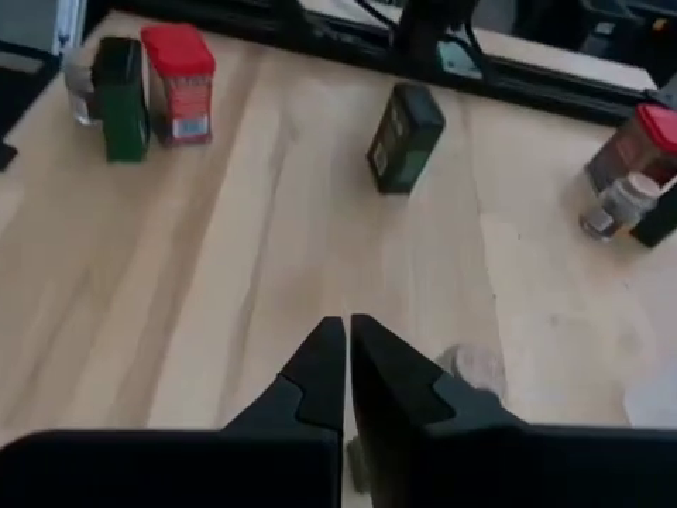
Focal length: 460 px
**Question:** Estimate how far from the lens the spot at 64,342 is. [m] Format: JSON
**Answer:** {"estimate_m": 0.270}

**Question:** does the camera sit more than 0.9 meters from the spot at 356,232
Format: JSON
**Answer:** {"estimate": false}

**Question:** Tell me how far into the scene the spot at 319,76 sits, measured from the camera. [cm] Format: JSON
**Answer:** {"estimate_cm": 52.4}

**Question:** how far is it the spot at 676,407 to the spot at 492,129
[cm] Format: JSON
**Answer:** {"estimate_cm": 33.1}

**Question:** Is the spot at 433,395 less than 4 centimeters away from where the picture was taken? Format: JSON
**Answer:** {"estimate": false}

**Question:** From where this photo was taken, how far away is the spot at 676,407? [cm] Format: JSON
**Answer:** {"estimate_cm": 32.7}

